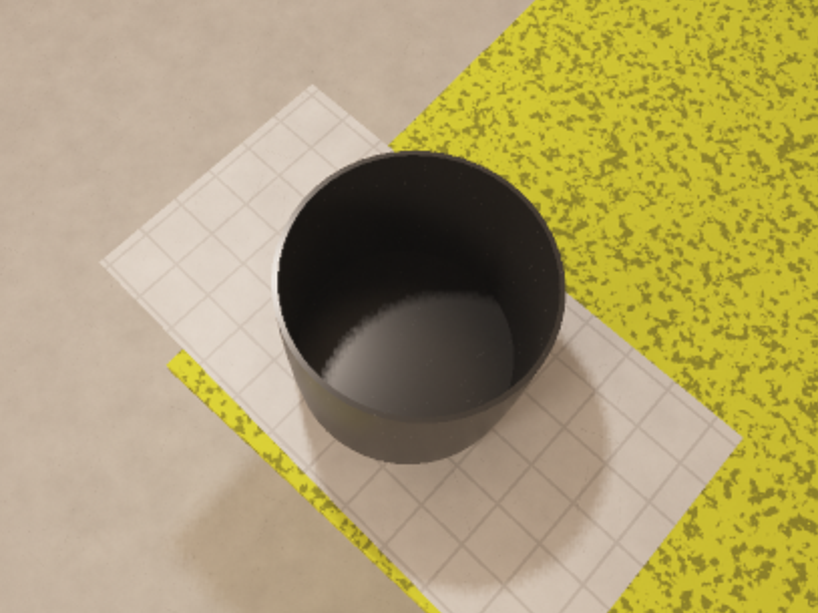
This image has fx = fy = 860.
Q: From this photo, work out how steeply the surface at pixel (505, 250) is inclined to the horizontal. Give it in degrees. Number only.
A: 89
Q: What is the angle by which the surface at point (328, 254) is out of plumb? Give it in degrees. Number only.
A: 2
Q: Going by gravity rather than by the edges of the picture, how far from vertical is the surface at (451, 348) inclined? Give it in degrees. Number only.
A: 90
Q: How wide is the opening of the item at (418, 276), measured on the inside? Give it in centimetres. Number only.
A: 22.7
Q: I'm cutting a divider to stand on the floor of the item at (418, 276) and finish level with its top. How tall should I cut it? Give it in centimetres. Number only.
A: 19.1
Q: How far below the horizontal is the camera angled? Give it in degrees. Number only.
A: 69
